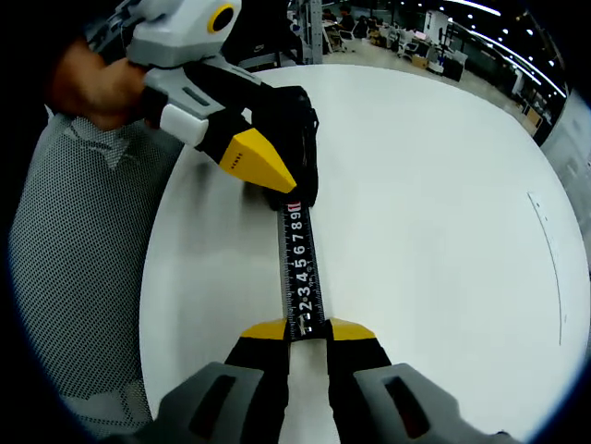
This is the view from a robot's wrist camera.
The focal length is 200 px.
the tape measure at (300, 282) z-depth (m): 0.12
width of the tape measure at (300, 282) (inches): 1
